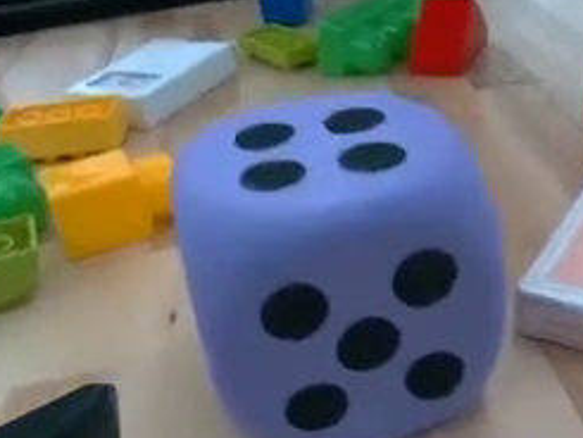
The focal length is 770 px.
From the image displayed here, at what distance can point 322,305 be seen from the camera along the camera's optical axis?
189 mm

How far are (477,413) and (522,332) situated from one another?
3.9cm

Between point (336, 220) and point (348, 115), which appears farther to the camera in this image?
point (348, 115)

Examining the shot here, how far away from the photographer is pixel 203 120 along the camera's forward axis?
0.458 meters

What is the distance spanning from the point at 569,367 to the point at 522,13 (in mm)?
377

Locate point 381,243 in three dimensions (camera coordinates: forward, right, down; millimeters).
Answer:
(185, 22, 6)

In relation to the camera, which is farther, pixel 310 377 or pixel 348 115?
pixel 348 115

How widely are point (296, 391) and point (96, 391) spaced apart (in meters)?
0.102

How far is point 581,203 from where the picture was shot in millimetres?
283

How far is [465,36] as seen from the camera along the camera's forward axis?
46.1 cm

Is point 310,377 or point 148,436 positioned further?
point 148,436

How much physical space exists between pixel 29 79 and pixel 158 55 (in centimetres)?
12.1

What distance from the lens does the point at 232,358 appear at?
19.4 cm

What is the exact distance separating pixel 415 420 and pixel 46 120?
0.298 meters

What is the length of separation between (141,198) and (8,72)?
0.309 m

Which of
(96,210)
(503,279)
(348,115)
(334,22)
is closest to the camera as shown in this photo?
(503,279)

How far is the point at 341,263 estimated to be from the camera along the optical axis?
0.606 feet

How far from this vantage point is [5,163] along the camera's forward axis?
362mm

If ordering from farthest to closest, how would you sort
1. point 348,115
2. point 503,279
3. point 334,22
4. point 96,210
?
point 334,22, point 96,210, point 348,115, point 503,279

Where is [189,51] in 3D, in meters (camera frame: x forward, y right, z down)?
(0.510, -0.064, -0.105)

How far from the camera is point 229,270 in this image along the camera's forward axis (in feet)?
0.608

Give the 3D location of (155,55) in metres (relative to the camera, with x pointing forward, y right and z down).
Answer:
(0.509, -0.085, -0.102)

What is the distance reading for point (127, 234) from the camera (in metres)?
0.340
